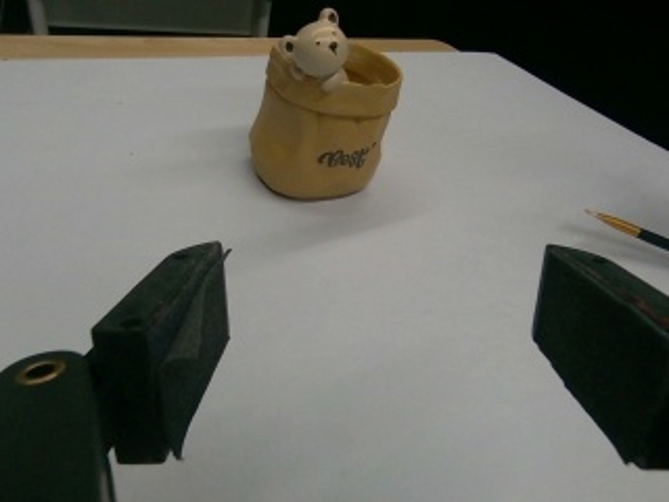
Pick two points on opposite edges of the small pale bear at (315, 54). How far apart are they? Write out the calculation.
True size ≈ 3.0 cm
Edges: (291, 67), (346, 40)
Size in pixels = √((346 − 291)² + (67 − 40)²) = 61 px
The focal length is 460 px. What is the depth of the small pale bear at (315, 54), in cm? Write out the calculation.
Depth = focal length × true size / size in pixels = 460 × 3.0 / 61 = 22.6 cm
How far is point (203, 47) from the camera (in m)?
0.479
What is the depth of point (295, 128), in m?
0.254
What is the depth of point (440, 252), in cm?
28.2
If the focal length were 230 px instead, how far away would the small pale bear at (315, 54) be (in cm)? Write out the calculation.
Depth = focal length × true size / size in pixels = 230 × 3.0 / 61 = 11.3 cm
